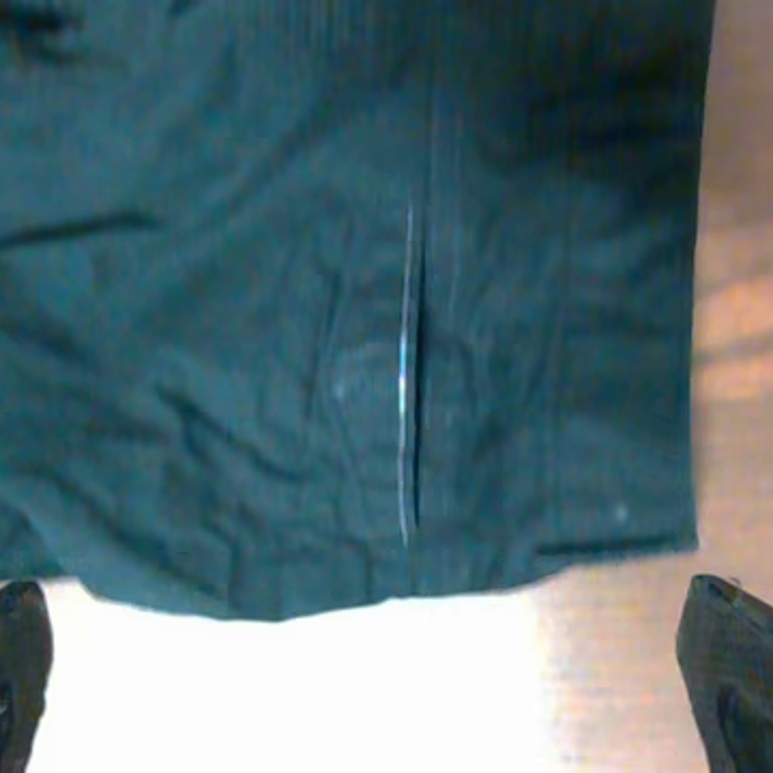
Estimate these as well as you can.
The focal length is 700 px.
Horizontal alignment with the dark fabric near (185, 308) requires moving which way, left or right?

left

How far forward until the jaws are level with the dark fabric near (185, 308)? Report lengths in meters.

0.173

